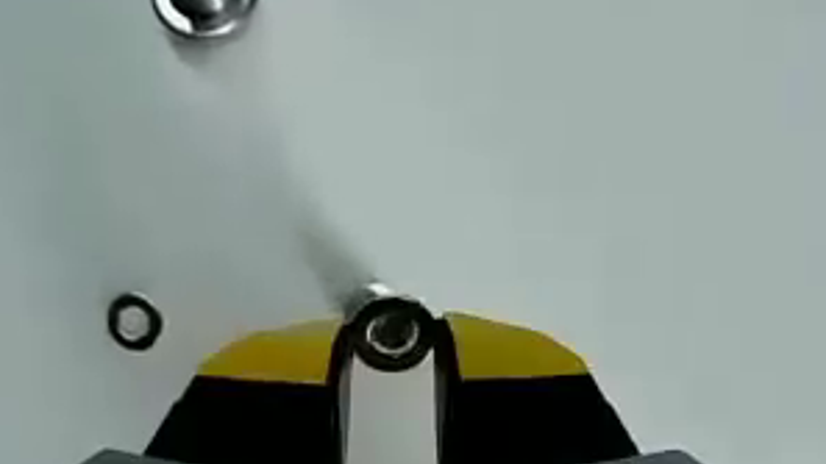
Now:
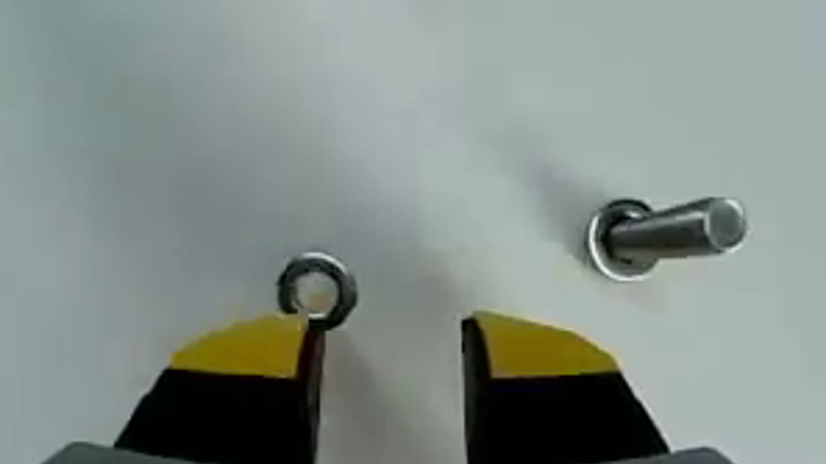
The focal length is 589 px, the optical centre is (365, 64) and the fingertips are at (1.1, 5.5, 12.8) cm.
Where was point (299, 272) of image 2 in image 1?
[120, 307]
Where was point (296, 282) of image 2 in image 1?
[118, 314]
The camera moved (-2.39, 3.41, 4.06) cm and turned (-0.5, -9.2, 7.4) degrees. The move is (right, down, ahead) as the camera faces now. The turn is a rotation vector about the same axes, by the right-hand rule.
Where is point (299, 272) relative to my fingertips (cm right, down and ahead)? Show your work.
Match in image 1: (120, 307)
Lens distortion: too large to triangulate
Estimated depth ≈ 14.0 cm
Right of the camera ≈ -1.6 cm
Down from the camera ≈ 5.2 cm
From the fingertips = (right, down, depth) - fingertips = (-1.6, 5.2, 14.0) - (1.1, 5.5, 12.8) = (-2.7, -0.3, 1.2) cm
Between the fingers? maybe
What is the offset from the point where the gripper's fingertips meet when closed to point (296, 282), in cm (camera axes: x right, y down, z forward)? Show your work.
Match in image 1: (118, 314)
Lens distortion: too large to triangulate
Estimated depth ≈ 13.9 cm
Right of the camera ≈ -1.7 cm
Down from the camera ≈ 5.4 cm
From the fingertips = (right, down, depth) - fingertips = (-1.7, 5.4, 13.9) - (1.1, 5.5, 12.8) = (-2.8, -0.1, 1.1) cm
Between the fingers? maybe
